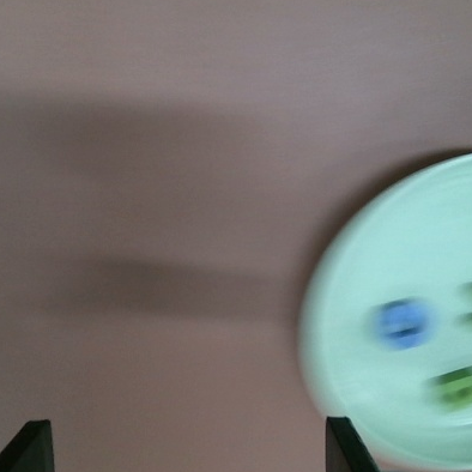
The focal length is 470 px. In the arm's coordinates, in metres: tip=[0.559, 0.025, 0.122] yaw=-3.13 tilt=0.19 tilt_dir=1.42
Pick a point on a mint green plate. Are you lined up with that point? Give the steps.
Mint green plate: pixel (449, 330)
Where the gripper would land: (205, 294)
Gap right in the image ≈ 0.150 m
Gap up in the image ≈ -0.023 m
Image right, in the arm's axes = (cos(yaw), sin(yaw)) = (cos(-3.13), sin(-3.13)) = (-1.000, -0.012)
Image up, in the arm's axes = (-sin(yaw), cos(yaw)) = (0.012, -1.000)
Move = gap right · image right + gap up · image up = 0.150 · (-1.000, -0.012) + (-0.023) · (0.012, -1.000) = (-0.150, 0.021) m
New position = tip + move = (0.559, 0.025) + (-0.150, 0.021) = (0.409, 0.046) m
Length of the move = √((-0.150)² + 0.021²) = 0.151 m
Lined up (within 0.02 m)? 0.151 ≥ 0.02, so no
